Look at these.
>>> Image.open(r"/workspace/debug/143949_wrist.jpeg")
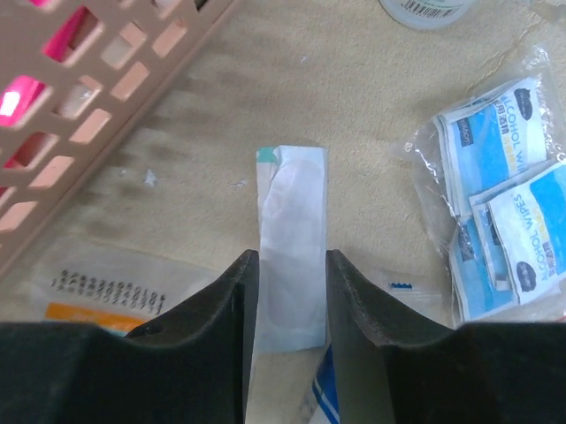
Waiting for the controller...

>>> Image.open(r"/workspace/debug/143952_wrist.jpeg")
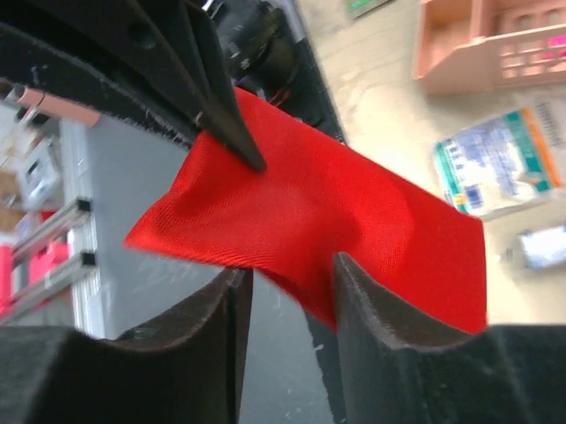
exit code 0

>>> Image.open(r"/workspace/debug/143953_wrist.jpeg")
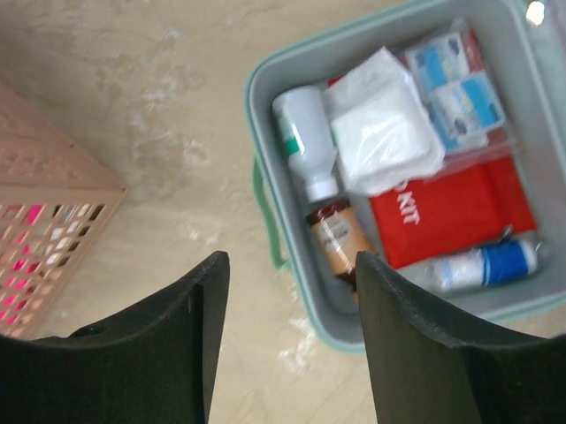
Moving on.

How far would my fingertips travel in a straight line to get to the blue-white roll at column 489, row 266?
I'd put it at 0.248 metres.
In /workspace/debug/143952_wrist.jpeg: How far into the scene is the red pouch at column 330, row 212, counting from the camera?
Roughly 0.176 metres.
